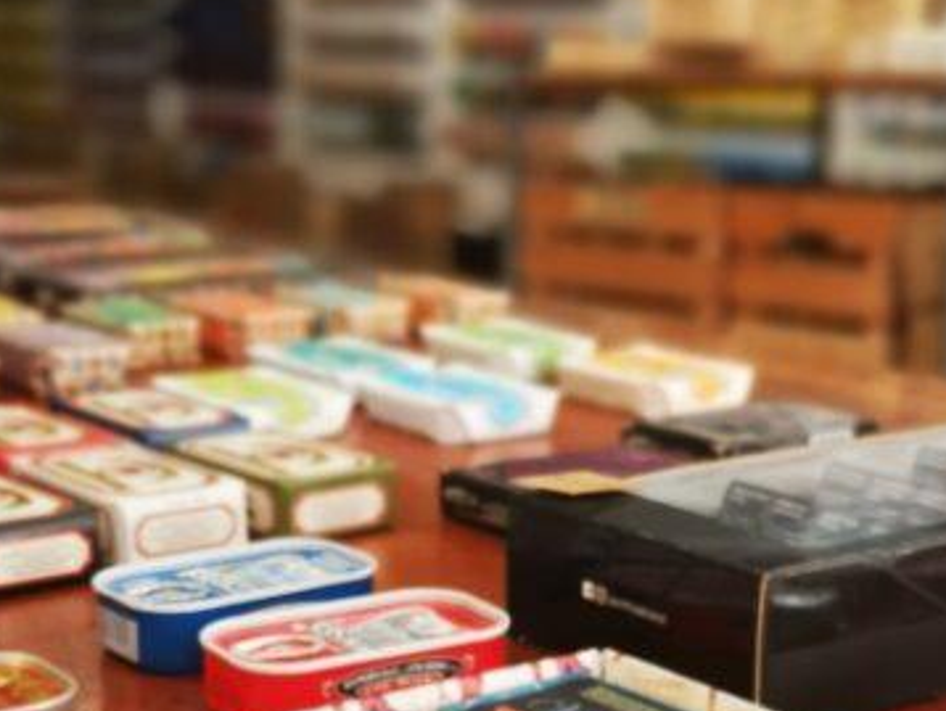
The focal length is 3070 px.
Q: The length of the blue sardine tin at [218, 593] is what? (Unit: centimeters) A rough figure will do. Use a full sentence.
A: The longest measurement of the blue sardine tin at [218, 593] is around 10 cm.
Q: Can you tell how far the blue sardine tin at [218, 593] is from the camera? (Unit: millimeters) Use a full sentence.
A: Along the camera's viewing axis, the blue sardine tin at [218, 593] is 1106 mm out.
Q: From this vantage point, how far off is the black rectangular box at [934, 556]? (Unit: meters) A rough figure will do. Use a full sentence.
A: From the viewpoint of this photo, the black rectangular box at [934, 556] is 1.06 m away.
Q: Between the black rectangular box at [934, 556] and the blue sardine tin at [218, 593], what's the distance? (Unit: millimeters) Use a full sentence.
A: Measured in 3D, the distance from the black rectangular box at [934, 556] to the blue sardine tin at [218, 593] is 256 mm.
